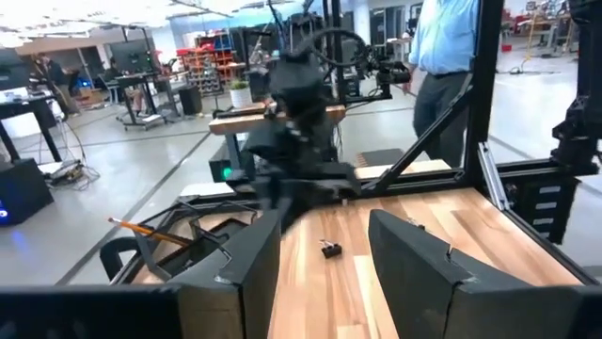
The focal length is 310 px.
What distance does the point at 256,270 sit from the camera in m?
0.068

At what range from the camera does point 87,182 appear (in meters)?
3.436

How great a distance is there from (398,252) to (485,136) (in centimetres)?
69.4

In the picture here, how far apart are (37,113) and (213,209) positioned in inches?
161.08

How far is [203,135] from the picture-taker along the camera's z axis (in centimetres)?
460.4

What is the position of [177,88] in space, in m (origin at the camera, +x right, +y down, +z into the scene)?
(-2.191, -1.445, 5.290)

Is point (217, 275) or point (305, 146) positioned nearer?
point (217, 275)

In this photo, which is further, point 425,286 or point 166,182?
point 166,182

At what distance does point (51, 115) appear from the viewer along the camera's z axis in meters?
3.680

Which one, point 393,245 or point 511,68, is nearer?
point 393,245

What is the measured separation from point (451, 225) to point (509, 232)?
0.097 m

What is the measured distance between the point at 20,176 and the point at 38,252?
3.376 feet

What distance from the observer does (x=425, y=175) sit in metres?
0.752

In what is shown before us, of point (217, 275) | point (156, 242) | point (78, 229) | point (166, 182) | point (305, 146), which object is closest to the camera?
point (217, 275)

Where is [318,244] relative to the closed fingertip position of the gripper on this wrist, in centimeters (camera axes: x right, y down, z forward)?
(2.0, 12.1, 48.0)

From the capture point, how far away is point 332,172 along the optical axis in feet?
1.209

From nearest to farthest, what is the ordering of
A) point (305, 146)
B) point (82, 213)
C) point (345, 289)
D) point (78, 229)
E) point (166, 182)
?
point (305, 146) → point (345, 289) → point (78, 229) → point (82, 213) → point (166, 182)

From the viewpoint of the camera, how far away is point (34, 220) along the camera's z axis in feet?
8.971

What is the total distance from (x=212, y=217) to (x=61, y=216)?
113.30 inches

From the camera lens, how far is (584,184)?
2.201 meters

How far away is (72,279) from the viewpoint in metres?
1.935

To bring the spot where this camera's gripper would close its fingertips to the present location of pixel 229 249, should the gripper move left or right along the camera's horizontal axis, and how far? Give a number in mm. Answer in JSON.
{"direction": "left", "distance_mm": 28}

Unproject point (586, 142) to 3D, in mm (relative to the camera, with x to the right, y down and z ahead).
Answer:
(630, -65, 669)

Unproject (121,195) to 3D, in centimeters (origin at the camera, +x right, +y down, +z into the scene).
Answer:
(-180.2, 23.4, 301.0)

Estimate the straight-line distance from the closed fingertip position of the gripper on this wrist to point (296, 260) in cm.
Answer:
46.9

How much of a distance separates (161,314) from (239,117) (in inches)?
70.40

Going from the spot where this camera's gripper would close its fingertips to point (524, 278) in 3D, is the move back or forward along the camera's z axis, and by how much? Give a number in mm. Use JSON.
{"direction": "forward", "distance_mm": 343}
